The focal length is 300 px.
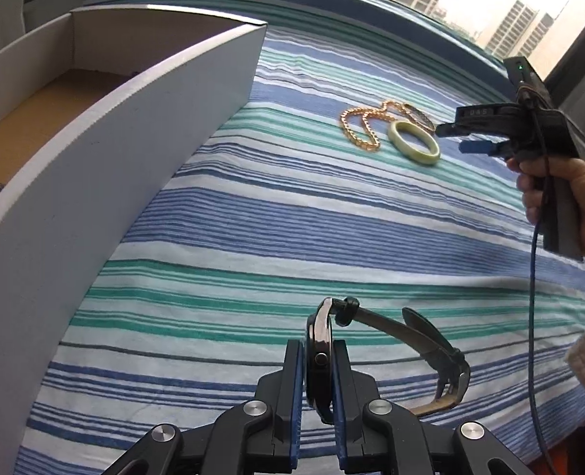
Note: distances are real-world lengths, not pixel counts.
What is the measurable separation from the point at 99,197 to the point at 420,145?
1.215 feet

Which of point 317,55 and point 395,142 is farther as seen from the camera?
point 317,55

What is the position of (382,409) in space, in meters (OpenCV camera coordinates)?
(0.023, 0.045, 0.067)

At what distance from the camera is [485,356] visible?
0.686 ft

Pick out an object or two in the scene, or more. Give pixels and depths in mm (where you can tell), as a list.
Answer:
- gold bangle [416, 114]
- white open box [122, 155]: 153 mm
- pale green jade bangle [414, 148]
- gold bead chain [360, 128]
- dark wristwatch [319, 340]: 102 mm

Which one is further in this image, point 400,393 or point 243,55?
point 243,55

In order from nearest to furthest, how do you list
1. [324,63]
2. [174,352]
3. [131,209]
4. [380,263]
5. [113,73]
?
[174,352]
[131,209]
[380,263]
[113,73]
[324,63]

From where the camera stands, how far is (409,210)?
28.3 cm

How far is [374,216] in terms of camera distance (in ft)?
0.864

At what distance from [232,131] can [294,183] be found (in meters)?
0.086

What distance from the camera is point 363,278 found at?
0.222 metres

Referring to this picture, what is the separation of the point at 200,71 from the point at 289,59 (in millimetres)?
298

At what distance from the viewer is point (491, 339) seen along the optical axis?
0.724 ft

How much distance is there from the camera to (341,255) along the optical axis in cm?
23.0

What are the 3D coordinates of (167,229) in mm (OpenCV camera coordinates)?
(-89, -7, 202)

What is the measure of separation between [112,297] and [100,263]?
25 millimetres

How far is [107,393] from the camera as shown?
13.3cm

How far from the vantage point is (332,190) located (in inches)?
10.55
